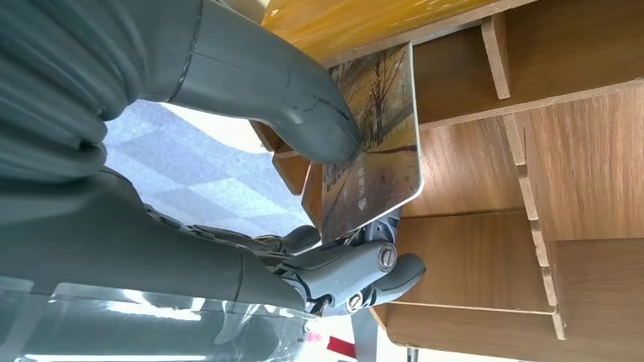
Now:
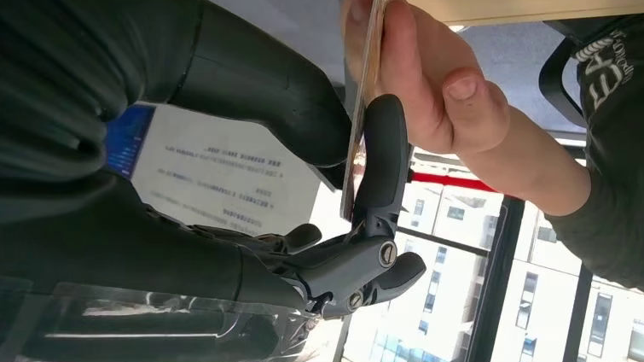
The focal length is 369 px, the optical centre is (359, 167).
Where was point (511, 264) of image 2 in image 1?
out of view
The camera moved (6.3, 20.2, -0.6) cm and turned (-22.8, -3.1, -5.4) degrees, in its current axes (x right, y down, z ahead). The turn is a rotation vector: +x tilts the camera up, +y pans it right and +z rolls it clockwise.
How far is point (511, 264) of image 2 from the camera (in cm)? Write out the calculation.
Match in image 1: out of view, so can't triangulate
Depth by eye ≈ 330.1 cm
